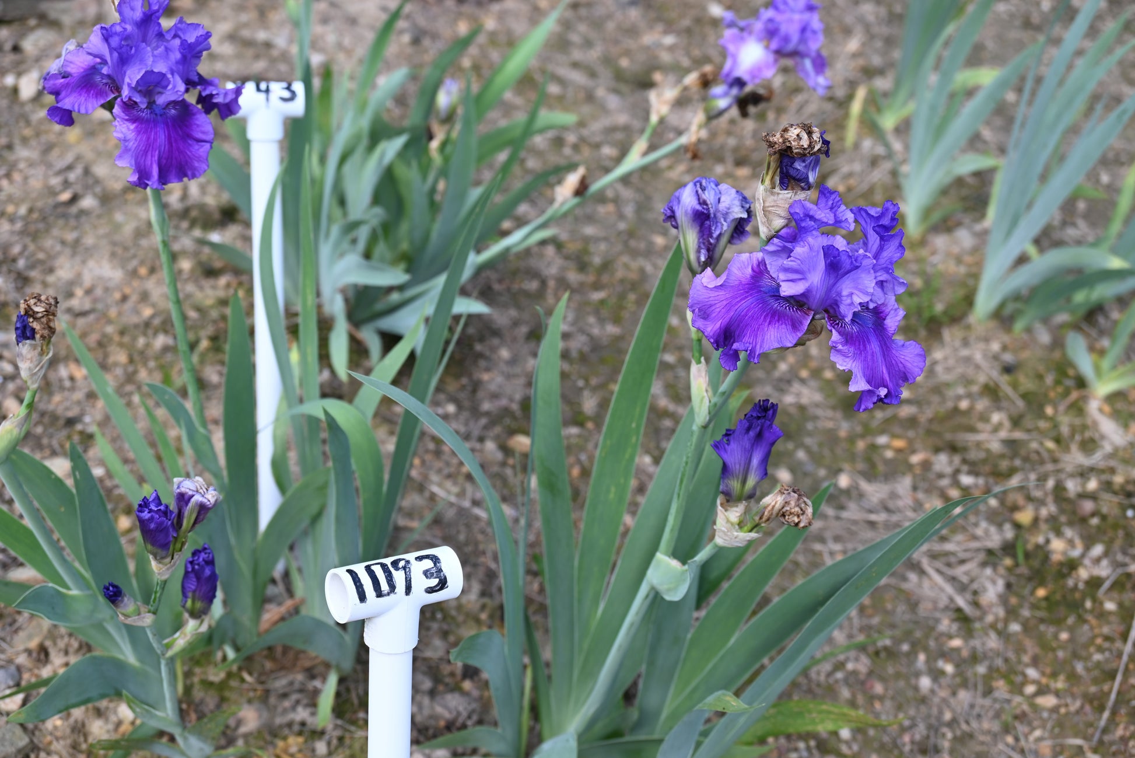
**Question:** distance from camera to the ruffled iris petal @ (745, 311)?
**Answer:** 71.1 centimeters

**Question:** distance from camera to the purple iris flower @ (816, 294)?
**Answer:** 70.5 centimeters

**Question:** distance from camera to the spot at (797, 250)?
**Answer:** 69.5 centimeters

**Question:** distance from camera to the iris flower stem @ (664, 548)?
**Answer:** 85.8 centimeters

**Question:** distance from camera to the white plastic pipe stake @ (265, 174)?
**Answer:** 100.9 centimeters

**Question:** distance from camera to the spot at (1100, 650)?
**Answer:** 126.2 centimeters

